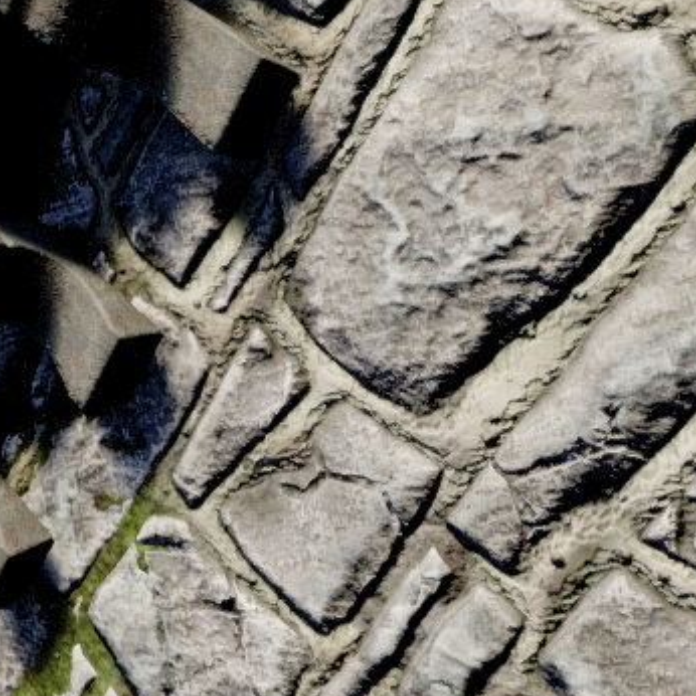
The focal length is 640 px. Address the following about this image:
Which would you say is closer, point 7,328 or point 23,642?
point 7,328

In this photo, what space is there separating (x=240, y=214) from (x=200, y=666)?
1.57m

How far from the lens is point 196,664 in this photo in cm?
242

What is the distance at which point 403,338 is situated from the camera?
1.87 meters

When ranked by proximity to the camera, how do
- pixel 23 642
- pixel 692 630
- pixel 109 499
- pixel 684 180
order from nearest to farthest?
pixel 684 180
pixel 692 630
pixel 109 499
pixel 23 642

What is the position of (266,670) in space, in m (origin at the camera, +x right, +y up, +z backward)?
(-0.26, -1.04, -2.28)

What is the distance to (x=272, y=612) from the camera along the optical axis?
223 centimetres

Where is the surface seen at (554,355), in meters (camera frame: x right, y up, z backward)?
(0.55, -0.01, -1.68)

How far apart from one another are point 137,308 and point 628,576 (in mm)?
1755

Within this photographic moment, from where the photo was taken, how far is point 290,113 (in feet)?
6.36

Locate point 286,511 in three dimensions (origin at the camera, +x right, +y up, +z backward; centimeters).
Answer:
(-19, -51, -215)

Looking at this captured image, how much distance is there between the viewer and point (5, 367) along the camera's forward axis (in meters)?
2.70

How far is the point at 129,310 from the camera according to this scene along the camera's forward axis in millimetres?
2297

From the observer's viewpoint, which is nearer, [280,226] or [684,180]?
[684,180]

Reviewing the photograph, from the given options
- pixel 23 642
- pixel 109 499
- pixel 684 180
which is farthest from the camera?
pixel 23 642

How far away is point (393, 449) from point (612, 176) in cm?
98

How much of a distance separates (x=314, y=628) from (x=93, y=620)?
98 centimetres

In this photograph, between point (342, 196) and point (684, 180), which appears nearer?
point (684, 180)

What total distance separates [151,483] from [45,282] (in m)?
0.81

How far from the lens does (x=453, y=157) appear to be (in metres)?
1.72

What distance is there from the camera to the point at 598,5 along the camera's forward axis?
151 cm

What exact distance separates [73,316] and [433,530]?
1422 millimetres

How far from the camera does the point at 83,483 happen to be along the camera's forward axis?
2.57m
